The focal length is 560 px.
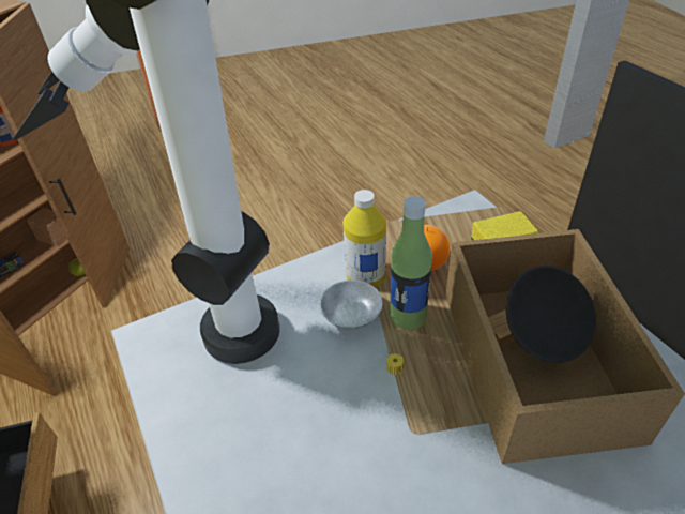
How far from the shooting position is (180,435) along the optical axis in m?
0.777

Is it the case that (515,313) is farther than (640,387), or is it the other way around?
(515,313)

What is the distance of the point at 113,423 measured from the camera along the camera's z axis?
1.727 meters

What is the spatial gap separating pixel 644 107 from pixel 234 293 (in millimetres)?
908

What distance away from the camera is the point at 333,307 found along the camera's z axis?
927mm

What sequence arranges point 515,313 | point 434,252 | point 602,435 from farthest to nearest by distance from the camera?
1. point 434,252
2. point 515,313
3. point 602,435

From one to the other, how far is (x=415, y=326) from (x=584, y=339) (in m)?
0.247

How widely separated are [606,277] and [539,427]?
254 mm

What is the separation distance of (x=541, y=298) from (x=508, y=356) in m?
0.099

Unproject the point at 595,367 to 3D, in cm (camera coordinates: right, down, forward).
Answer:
(37.2, 16.3, 82.3)

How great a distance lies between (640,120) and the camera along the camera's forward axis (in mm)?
1153

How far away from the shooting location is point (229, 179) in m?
0.679

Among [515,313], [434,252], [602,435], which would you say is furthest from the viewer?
[434,252]

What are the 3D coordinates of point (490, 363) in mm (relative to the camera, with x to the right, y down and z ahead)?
(192, 138, 728)

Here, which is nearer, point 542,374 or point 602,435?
point 602,435

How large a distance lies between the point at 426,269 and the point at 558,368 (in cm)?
24.5

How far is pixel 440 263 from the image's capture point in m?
0.954

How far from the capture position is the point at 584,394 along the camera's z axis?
792 mm

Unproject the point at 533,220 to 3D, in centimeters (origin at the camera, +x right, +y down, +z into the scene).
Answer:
(79.9, -15.5, 234.6)

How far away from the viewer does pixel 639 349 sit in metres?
0.722

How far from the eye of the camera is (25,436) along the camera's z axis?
4.847ft

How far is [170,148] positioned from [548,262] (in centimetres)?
60.6
